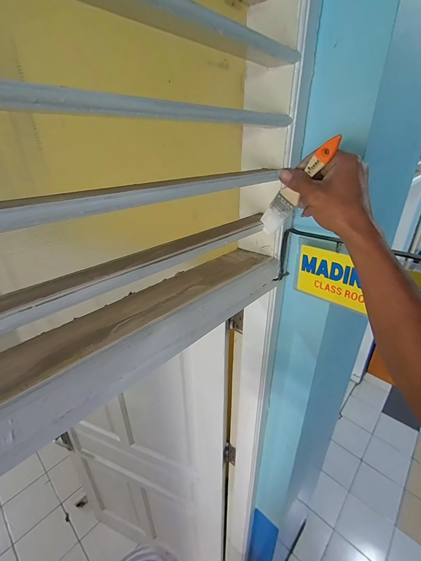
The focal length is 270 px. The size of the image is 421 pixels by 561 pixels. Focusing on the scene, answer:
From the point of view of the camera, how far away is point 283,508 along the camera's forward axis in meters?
1.954

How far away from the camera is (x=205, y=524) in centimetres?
132.9

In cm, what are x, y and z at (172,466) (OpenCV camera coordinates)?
(-17.4, 84.7, 121.0)

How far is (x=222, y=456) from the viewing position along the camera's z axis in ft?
3.218

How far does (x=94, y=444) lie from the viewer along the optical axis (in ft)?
4.688

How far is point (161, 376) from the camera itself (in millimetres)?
867

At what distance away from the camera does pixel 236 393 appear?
0.826 metres

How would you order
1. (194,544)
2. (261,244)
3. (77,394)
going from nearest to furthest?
(77,394) < (261,244) < (194,544)

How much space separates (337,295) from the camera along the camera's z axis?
49.7cm

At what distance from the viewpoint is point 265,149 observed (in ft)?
1.581

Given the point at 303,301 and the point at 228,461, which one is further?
the point at 228,461

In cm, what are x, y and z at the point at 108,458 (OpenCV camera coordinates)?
(-54.2, 94.8, 141.1)

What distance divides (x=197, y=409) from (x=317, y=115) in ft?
2.902

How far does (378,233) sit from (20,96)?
0.366 meters

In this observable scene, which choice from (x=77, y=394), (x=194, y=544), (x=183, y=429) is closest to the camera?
(x=77, y=394)

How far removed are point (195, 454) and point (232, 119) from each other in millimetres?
1149

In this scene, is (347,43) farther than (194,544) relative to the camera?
No

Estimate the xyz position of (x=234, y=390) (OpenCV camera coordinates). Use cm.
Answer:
(7.6, 34.3, 82.6)

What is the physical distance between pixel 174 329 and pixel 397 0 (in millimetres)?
523

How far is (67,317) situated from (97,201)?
197 millimetres

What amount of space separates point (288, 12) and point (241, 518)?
1618mm

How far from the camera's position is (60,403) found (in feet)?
0.894
